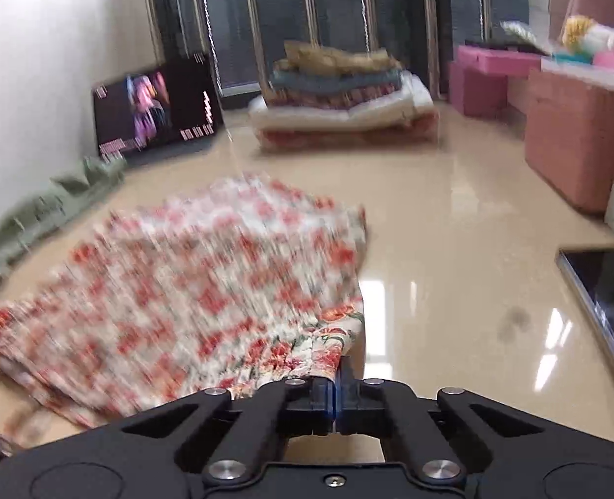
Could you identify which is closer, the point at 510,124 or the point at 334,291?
the point at 334,291

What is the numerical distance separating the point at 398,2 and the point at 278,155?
529mm

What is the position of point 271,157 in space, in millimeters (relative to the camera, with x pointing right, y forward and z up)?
(-53, 528, 136)

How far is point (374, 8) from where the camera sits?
65.7 cm

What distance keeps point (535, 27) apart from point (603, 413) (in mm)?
739

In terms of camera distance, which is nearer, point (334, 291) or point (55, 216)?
point (334, 291)

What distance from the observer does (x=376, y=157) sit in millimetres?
470

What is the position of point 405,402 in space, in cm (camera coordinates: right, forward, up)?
(2.4, 8.1, -3.7)

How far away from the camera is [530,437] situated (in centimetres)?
5.5

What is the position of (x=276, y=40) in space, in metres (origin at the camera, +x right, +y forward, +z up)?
(-0.078, 0.755, 0.491)

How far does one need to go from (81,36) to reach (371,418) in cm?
96.6

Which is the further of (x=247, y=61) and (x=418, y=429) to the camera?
(x=247, y=61)

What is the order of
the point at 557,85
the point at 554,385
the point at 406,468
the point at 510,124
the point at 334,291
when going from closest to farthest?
the point at 406,468 < the point at 554,385 < the point at 334,291 < the point at 557,85 < the point at 510,124

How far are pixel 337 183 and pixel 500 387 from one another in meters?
0.295

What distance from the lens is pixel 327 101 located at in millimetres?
509

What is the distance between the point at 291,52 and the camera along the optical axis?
20.04 inches

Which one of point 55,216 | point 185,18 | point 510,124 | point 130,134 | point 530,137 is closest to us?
point 530,137

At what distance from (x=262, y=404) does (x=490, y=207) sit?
31.7 centimetres

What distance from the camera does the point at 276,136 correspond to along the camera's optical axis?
1.771ft

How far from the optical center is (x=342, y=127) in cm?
50.3

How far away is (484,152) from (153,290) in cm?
43.8

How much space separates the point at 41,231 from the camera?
0.436 meters

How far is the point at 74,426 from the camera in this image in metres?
0.178
